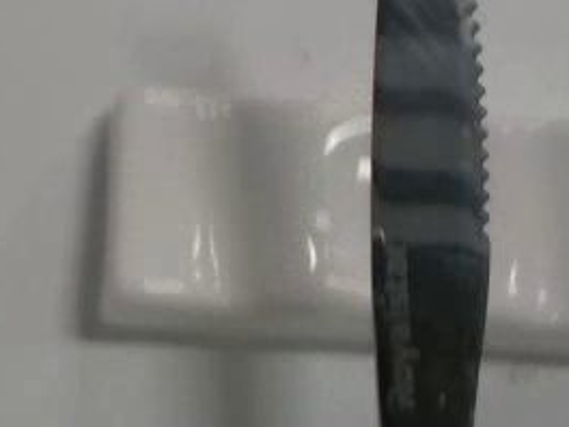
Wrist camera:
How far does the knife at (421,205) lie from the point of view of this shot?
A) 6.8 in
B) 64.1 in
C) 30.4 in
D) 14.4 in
A) 6.8 in
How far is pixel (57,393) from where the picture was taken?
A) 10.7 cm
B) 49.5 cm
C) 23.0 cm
C) 23.0 cm
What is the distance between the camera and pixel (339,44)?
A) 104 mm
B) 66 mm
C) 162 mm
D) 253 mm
D) 253 mm
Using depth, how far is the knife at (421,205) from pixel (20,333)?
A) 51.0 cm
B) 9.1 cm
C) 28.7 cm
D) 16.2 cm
B) 9.1 cm
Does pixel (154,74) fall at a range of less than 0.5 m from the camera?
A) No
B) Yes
B) Yes
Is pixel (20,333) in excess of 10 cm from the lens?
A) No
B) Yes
B) Yes
